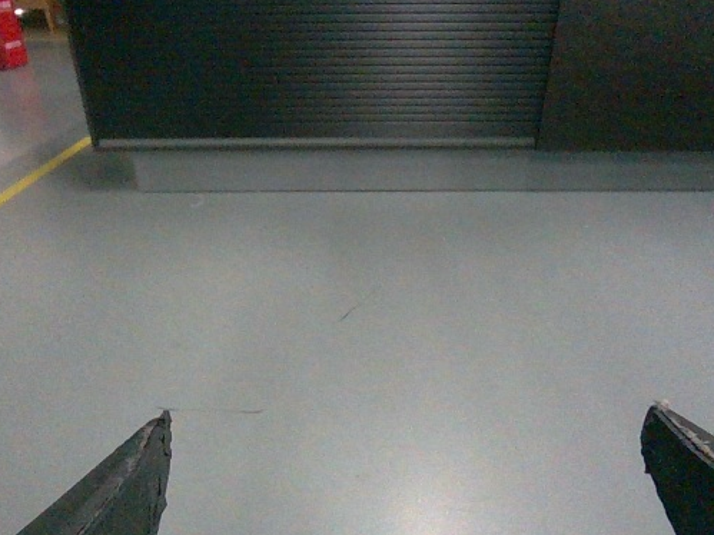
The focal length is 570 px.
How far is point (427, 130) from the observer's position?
5.638ft

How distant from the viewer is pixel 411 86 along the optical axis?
5.462ft

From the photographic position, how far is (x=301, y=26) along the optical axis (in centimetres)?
160.6

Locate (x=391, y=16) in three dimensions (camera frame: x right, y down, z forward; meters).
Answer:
(0.092, -0.674, 1.585)

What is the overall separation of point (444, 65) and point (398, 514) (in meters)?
1.261

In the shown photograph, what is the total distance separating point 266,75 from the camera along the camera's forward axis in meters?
1.668

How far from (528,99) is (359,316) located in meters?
0.878

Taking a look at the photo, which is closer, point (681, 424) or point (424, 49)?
point (681, 424)

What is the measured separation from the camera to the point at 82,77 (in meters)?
1.679

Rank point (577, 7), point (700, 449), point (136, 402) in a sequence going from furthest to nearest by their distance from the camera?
point (577, 7) → point (136, 402) → point (700, 449)

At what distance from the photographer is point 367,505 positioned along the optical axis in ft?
2.600

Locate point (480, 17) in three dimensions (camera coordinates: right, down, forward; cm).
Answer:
(32.8, -66.6, 157.8)

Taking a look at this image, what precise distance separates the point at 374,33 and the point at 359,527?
4.281 feet

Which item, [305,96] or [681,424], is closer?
[681,424]

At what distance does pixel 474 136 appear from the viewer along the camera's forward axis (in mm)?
1719

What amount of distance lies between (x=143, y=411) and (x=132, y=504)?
0.957m

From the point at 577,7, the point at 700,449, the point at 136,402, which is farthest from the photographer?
the point at 577,7

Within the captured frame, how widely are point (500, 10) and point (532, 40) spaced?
0.122 m

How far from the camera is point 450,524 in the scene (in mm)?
769

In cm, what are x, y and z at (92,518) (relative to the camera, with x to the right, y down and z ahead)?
(-3.4, 3.3, 7.2)

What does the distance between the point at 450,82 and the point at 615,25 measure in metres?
0.447

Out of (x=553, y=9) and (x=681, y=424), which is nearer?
(x=681, y=424)

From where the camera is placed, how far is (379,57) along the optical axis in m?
1.635
